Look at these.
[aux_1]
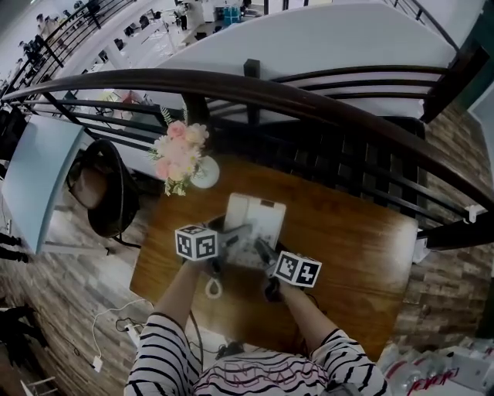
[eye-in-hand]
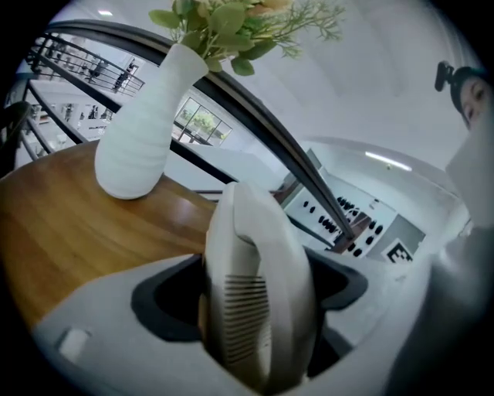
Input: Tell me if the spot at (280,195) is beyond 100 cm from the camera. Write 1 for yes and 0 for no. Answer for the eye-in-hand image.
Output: 1
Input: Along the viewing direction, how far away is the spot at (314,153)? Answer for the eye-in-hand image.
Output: 377.6 cm
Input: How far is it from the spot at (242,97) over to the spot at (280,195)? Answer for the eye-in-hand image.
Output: 256.4 cm
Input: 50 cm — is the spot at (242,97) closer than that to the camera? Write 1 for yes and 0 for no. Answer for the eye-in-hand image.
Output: 1
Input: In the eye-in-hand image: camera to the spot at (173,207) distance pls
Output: 23.7 cm
